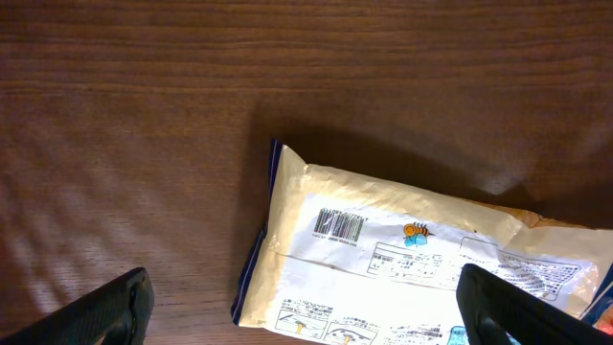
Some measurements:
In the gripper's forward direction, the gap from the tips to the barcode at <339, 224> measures 7.0 centimeters.
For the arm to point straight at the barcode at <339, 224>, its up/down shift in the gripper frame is 2.8 centimeters down.
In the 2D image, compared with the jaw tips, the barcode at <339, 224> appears higher.
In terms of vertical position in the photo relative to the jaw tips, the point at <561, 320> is further down.
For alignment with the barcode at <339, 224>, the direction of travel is right.
